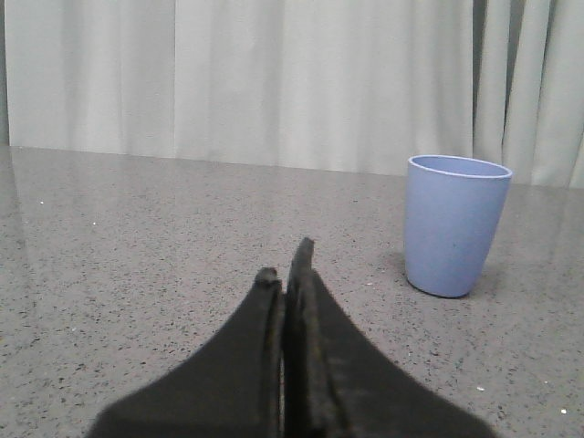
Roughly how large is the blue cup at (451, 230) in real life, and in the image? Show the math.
Physical size ≈ 12.1 cm
Endpoints: (444, 295), (461, 157)
Size in the image = √((461 − 444)² + (295 − 157)²) = 139 px
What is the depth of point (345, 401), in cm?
6.3
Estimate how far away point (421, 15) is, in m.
0.712
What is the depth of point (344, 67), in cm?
73.9
